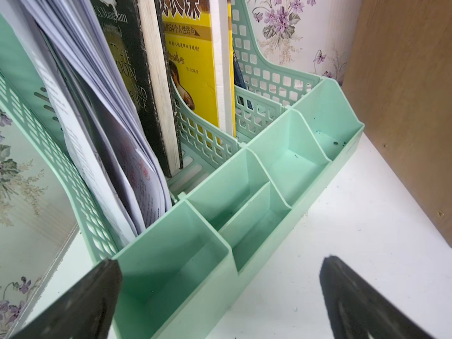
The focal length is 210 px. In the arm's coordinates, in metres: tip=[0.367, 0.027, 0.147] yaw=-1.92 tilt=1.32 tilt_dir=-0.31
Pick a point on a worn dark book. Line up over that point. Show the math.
Worn dark book: pixel (131, 68)
Where the gripper would land: (245, 334)
Error right in the image ≈ -0.109 m
Error up in the image ≈ 0.217 m
Image right, in the arm's axes = (cos(yaw), sin(yaw)) = (cos(-1.92), sin(-1.92)) = (-0.342, -0.940)
Image up, in the arm's axes = (-sin(yaw), cos(yaw)) = (0.940, -0.342)
Move = error right * image right + error up * image up = -0.109 * (-0.342, -0.940) + 0.217 * (0.940, -0.342) = (0.241, 0.028) m
Goal = tip + move = (0.367, 0.027) + (0.241, 0.028) = (0.608, 0.055) m
Length of the move = sqrt(0.241^2 + 0.028^2) = 0.243 m
Already lined up (within 0.02 m)? 0.243 >= 0.02, so no
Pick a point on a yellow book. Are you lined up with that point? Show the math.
Yellow book: pixel (194, 68)
Where the gripper would land: (245, 334)
Error right in the image ≈ -0.038 m
Error up in the image ≈ 0.245 m
Image right, in the arm's axes = (cos(yaw), sin(yaw)) = (cos(-1.92), sin(-1.92)) = (-0.342, -0.940)
Image up, in the arm's axes = (-sin(yaw), cos(yaw)) = (0.940, -0.342)
Move = error right * image right + error up * image up = -0.038 * (-0.342, -0.940) + 0.245 * (0.940, -0.342) = (0.243, -0.048) m
Goal = tip + move = (0.367, 0.027) + (0.243, -0.048) = (0.610, -0.021) m
Length of the move = sqrt(0.243^2 + (-0.048)^2) = 0.248 m
Lined up (within 0.02 m)? 0.248 >= 0.02, so no
